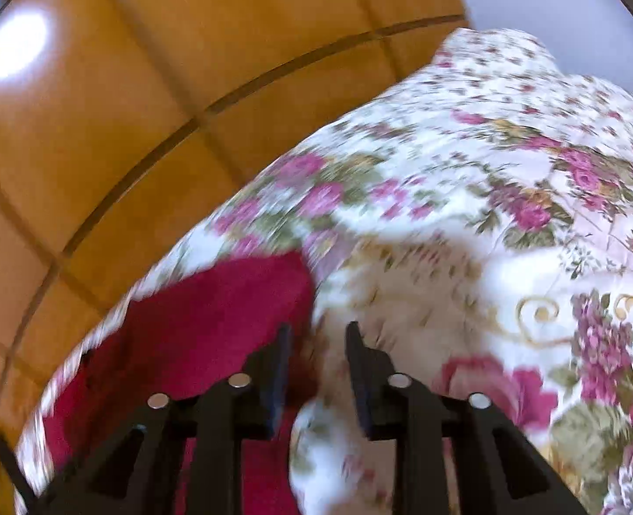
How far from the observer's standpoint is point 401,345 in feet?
0.465

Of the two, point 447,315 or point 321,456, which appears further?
point 447,315

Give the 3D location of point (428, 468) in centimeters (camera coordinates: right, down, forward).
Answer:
(2.6, 4.8, 4.3)

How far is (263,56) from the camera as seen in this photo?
1.127ft

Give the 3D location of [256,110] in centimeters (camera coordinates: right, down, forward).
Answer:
(-9.9, -24.4, 38.9)

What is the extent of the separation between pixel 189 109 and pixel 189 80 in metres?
0.048

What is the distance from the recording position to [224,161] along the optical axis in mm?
409

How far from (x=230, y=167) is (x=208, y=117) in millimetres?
96

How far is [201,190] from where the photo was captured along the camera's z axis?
41.5cm

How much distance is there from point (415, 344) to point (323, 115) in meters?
0.434

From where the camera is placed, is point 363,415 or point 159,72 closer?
point 363,415

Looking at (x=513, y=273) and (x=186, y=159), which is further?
(x=186, y=159)

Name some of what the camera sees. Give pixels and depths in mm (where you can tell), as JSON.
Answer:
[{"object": "pale wall", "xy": [556, 1]}, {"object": "bedcover", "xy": [512, 181], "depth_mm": 184}]

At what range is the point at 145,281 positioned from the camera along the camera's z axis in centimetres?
34.0

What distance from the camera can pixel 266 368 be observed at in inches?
3.40

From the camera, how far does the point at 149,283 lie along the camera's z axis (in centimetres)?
32.6

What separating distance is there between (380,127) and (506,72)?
318 mm

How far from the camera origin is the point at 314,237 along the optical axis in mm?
249
